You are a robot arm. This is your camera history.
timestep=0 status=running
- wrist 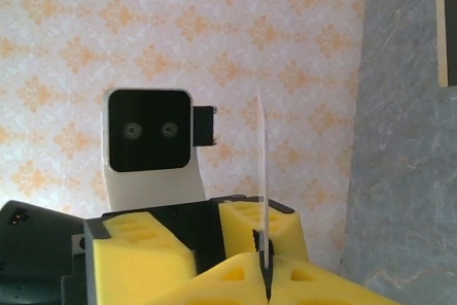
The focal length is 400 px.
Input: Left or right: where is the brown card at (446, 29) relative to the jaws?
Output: Pretty sure it's right.
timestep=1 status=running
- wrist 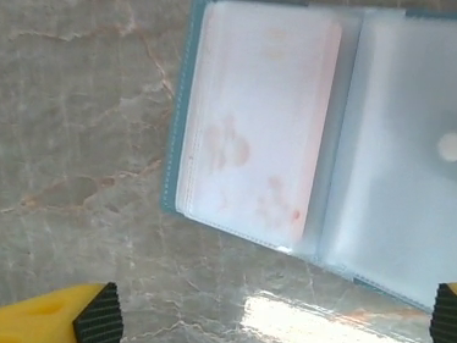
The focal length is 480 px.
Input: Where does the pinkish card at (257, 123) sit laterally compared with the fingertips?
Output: Roughly 0.007 m left for the pinkish card at (257, 123).
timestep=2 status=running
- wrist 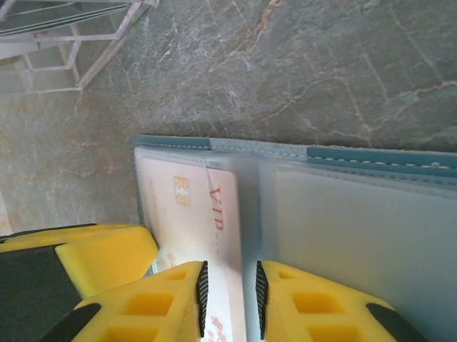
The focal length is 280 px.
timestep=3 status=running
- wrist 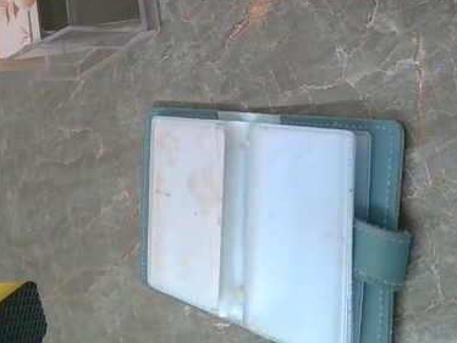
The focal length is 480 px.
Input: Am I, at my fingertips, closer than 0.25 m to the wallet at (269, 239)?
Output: yep
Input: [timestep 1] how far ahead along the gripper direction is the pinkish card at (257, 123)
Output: It's 0.106 m.
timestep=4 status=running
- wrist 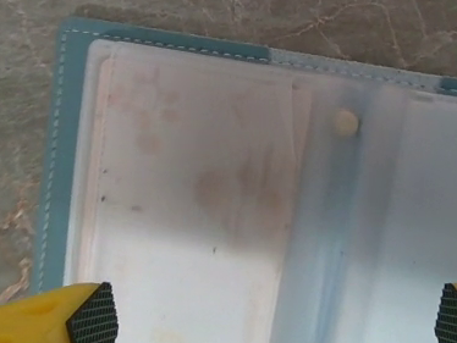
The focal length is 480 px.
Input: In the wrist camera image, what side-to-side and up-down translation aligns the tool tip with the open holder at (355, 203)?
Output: It needs 0.020 m right and 0.003 m up.
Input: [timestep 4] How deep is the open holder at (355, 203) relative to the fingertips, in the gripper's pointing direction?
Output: 0.030 m more.
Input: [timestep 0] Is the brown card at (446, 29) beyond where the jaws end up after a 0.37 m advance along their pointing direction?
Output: nope
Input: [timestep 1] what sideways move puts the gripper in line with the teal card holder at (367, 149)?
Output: 0.034 m right, roughly.
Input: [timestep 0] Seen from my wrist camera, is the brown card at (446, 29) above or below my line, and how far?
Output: Nudge it 0.005 m up.
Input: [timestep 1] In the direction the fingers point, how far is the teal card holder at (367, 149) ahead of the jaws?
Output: Estimated 0.084 m.
